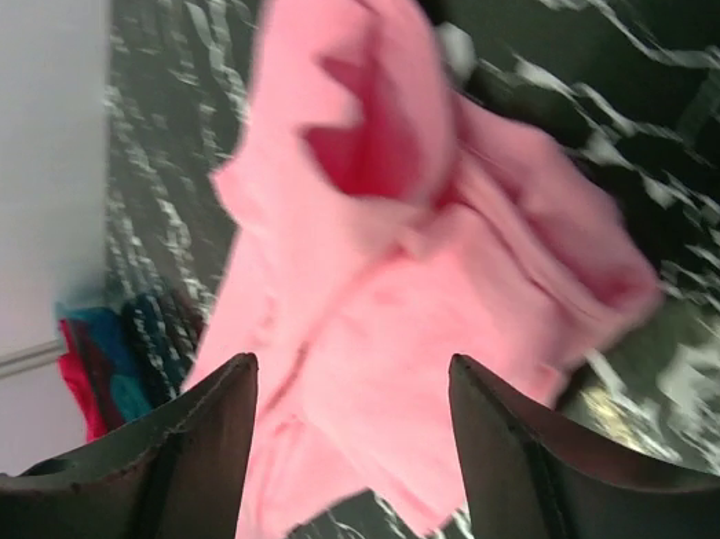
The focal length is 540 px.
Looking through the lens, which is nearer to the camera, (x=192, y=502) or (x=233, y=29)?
(x=192, y=502)

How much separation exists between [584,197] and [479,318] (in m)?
0.061

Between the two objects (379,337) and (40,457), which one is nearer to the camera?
(379,337)

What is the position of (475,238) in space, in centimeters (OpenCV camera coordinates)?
(4.1, -1.1, 19.3)

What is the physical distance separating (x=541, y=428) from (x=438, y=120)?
132 mm

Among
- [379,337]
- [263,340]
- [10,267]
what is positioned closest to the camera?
[379,337]

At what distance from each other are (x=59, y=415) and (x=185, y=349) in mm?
472

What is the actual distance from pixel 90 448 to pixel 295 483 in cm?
34.5

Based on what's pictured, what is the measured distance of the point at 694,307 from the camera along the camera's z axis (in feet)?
0.492

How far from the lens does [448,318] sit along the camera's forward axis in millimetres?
221

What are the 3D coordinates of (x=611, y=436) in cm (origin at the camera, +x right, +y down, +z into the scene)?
(8.6, 5.7, 18.1)

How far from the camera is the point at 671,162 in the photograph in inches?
5.80

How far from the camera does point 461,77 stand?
7.79 inches

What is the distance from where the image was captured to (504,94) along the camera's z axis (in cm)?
18.5

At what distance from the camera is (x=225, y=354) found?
0.436m

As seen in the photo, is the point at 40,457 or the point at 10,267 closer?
the point at 10,267

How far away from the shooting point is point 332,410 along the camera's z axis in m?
0.304

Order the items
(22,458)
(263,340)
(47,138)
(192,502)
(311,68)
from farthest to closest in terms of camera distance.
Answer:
1. (22,458)
2. (47,138)
3. (263,340)
4. (311,68)
5. (192,502)

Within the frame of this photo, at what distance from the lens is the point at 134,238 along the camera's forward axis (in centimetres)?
64.0

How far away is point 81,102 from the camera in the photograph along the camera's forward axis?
1.852 ft

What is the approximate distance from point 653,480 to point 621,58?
0.127 metres

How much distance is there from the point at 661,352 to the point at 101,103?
592mm

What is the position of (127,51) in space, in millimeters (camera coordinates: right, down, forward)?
(-208, -195, 489)
